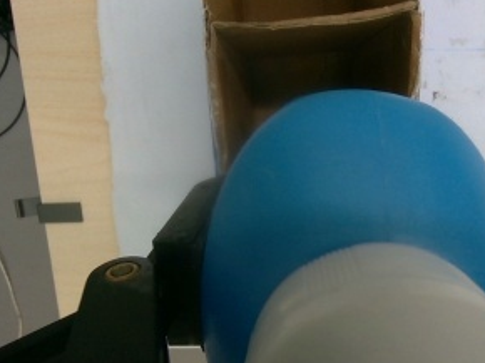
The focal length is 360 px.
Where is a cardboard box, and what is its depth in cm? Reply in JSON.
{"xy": [313, 30], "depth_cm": 18.8}
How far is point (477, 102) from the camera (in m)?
0.34
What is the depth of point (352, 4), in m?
0.32
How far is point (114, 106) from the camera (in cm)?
34.4
